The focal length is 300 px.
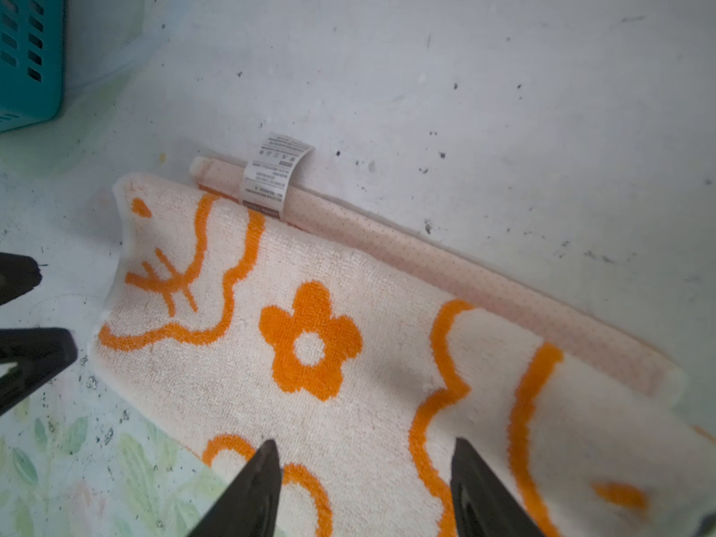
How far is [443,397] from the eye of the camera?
11.4 cm

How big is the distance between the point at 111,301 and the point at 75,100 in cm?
15.6

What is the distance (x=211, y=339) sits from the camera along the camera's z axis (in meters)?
0.155

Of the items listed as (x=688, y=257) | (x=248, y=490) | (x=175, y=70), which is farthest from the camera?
(x=175, y=70)

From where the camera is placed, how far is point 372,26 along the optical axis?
15.2cm

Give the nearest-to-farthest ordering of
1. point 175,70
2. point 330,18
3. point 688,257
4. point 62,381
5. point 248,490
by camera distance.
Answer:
point 248,490 → point 688,257 → point 330,18 → point 175,70 → point 62,381

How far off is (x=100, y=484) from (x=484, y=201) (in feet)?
0.955

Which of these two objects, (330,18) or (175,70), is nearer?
(330,18)

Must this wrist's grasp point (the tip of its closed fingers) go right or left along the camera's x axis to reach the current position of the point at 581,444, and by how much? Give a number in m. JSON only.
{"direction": "right", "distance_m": 0.073}

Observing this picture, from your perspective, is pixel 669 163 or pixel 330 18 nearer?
pixel 669 163

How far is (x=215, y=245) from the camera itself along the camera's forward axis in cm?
14.5

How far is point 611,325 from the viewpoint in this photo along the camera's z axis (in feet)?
0.367

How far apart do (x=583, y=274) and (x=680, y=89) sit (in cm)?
7.0

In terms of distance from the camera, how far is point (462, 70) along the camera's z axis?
0.447 feet

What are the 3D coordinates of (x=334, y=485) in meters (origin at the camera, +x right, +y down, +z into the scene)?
(-0.010, 0.088, 0.126)

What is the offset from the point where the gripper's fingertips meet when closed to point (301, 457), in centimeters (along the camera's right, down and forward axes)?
(-2.6, 2.5, 4.1)

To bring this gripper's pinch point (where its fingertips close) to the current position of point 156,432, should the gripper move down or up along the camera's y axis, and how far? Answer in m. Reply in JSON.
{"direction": "down", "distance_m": 0.041}

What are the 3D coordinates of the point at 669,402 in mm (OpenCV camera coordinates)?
(114, 46, 105)

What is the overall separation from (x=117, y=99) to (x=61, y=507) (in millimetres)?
273

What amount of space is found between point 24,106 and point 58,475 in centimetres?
24.1

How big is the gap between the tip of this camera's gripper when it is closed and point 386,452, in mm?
36

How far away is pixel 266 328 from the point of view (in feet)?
0.474

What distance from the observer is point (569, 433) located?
9.6cm

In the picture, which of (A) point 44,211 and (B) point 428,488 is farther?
(A) point 44,211

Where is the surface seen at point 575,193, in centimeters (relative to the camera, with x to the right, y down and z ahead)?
(8.6, -2.7, 11.9)

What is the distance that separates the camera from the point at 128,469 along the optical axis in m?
0.193

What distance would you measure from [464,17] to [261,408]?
7.52 inches
